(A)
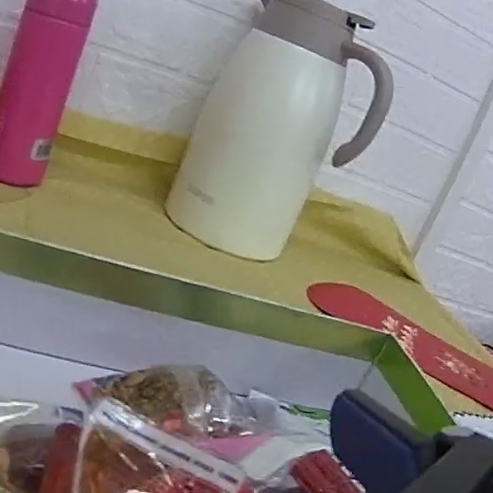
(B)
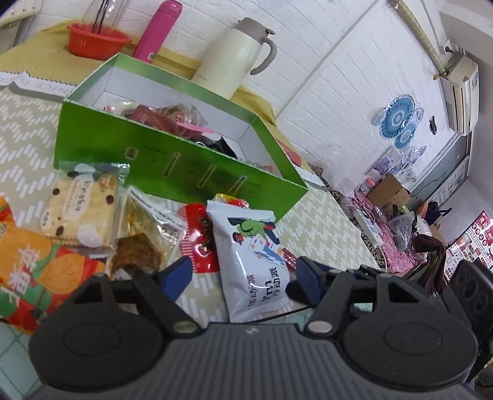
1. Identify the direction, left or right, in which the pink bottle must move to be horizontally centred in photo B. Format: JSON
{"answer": "right"}
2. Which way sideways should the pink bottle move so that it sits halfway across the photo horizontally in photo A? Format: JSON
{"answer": "right"}
